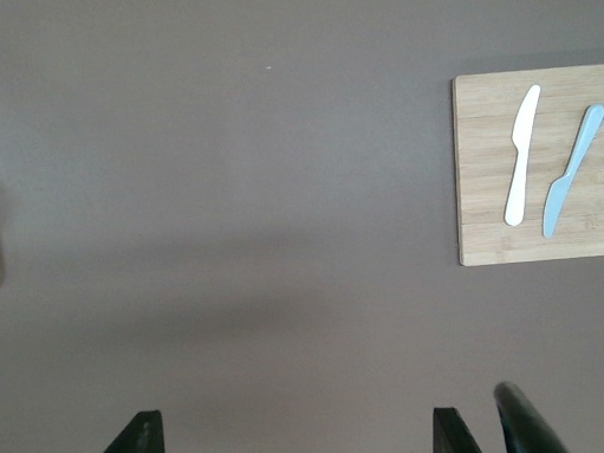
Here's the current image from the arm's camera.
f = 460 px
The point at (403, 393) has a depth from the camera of 608 mm.
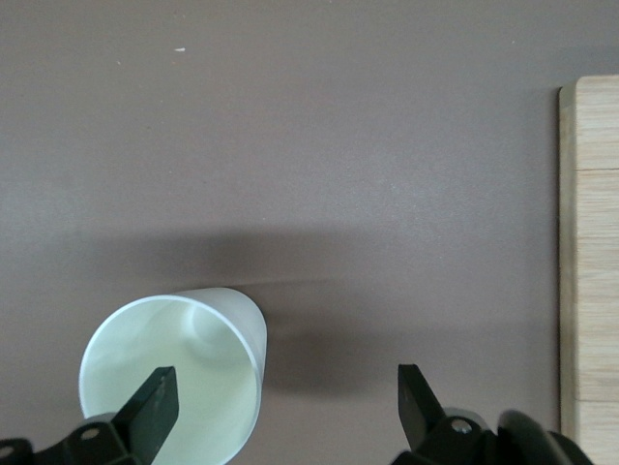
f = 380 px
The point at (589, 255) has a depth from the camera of 209 mm.
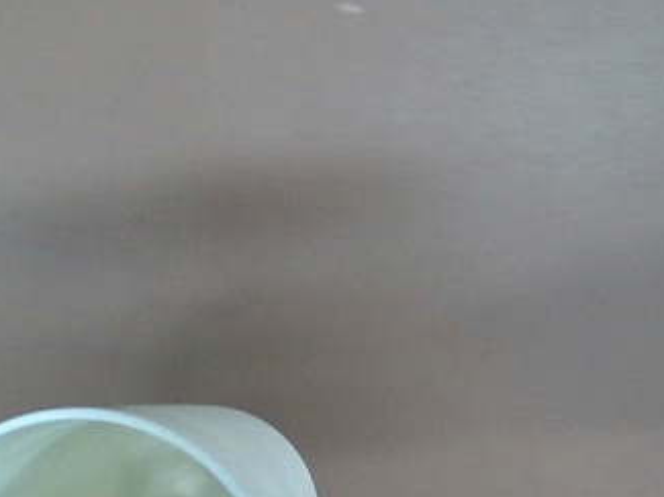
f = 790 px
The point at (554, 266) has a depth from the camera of 308 mm.
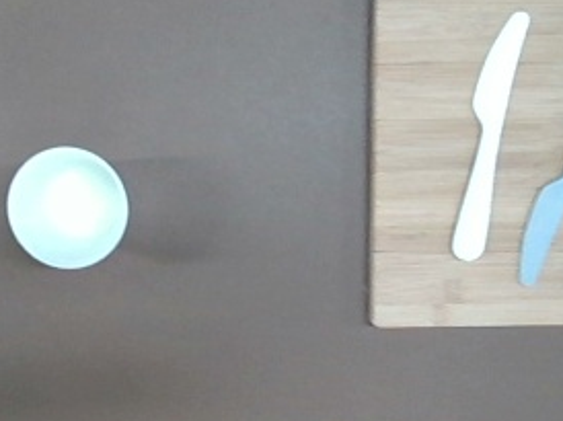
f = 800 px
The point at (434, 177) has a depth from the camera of 578 mm.
